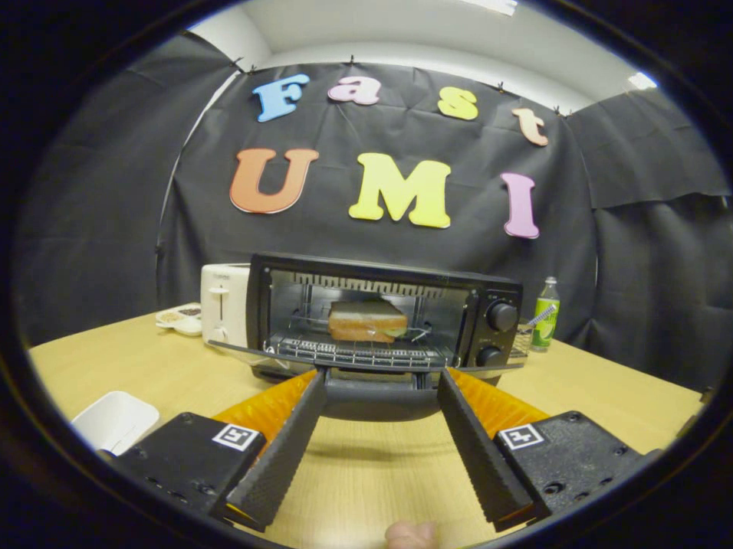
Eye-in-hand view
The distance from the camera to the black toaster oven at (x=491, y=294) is 269 mm.
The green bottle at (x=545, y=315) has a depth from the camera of 402 mm.
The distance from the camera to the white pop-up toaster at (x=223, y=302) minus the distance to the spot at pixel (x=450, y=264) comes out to -459 mm.
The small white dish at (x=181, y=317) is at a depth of 446 mm.
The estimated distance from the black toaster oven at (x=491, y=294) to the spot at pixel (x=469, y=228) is 638 mm.
